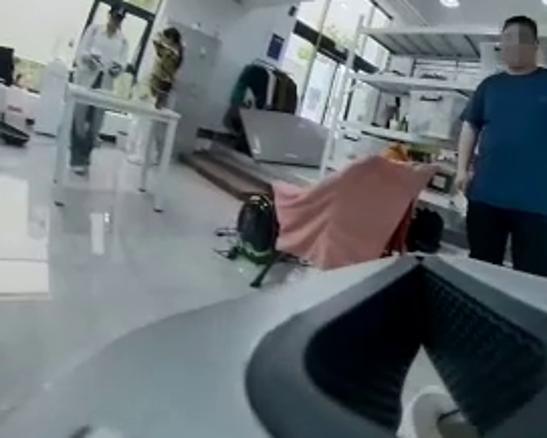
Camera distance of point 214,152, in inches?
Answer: About 195.6 inches
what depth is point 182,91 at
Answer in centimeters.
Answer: About 450.3 centimeters
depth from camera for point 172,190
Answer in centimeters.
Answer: About 325.3 centimeters
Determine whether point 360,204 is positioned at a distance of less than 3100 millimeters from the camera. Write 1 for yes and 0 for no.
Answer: 1
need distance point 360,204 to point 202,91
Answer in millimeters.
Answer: About 4141 millimeters
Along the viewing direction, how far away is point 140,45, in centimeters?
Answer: About 438.5 centimeters
